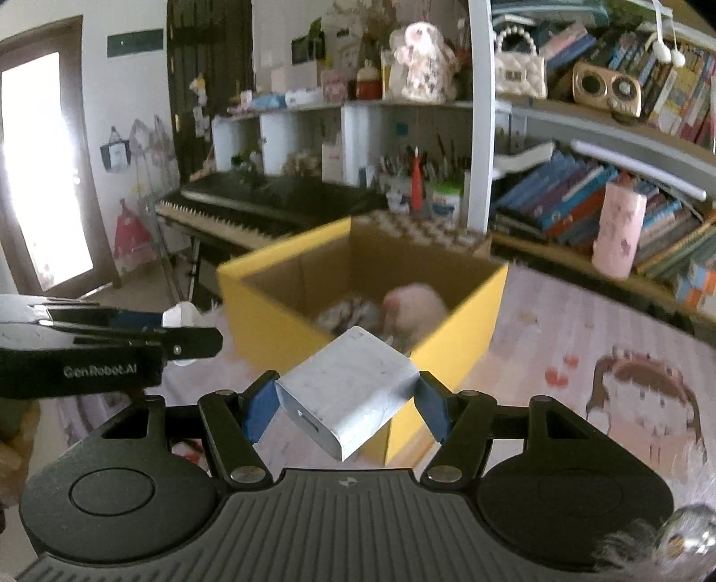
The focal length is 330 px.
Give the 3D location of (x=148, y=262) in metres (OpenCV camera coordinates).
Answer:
(-1.537, -0.278, 2.294)

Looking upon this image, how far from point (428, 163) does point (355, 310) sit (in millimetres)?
633

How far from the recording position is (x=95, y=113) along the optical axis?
157.5 cm

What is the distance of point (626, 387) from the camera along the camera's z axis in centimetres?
30.2

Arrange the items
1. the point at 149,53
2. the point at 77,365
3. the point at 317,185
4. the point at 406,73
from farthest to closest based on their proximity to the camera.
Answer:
the point at 149,53 > the point at 317,185 > the point at 406,73 > the point at 77,365

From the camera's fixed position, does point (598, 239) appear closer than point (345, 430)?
No

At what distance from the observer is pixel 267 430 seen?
0.30 m

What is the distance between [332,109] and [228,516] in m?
1.28

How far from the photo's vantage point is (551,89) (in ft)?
1.50

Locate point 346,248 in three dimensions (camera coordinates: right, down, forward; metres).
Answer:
(0.001, -0.071, 0.484)

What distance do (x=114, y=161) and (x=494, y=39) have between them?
2390mm

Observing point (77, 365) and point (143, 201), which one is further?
point (143, 201)

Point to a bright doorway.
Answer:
(40, 170)

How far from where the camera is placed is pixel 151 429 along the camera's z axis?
0.215ft

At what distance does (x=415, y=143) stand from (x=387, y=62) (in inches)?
15.87

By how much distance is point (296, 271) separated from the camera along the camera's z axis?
42.9cm

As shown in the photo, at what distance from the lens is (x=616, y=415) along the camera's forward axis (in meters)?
0.27

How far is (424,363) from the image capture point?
0.781 feet
